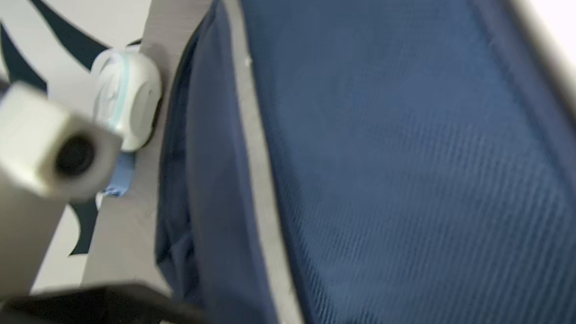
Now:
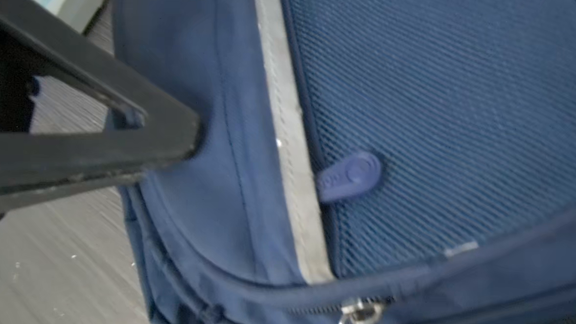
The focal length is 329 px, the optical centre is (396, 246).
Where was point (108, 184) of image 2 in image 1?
moved
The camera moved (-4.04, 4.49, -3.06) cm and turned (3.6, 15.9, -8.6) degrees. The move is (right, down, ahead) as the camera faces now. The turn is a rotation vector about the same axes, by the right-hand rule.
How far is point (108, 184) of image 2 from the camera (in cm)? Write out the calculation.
Same point in image 1: it moved, so can't triangulate
Estimated depth ≈ 11.2 cm
